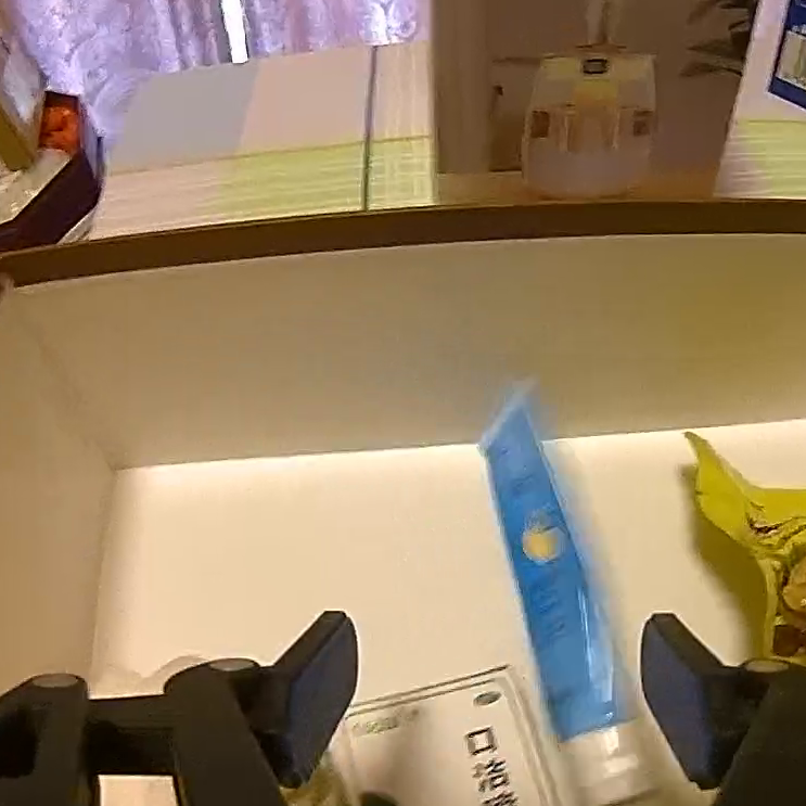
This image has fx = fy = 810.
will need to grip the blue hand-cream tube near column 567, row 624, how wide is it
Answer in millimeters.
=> about 25 mm
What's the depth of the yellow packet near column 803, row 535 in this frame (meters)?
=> about 0.251 m
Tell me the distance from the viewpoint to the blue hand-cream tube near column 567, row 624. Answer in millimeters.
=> about 259 mm
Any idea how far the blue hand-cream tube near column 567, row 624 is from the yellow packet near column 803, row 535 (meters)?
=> about 0.083 m
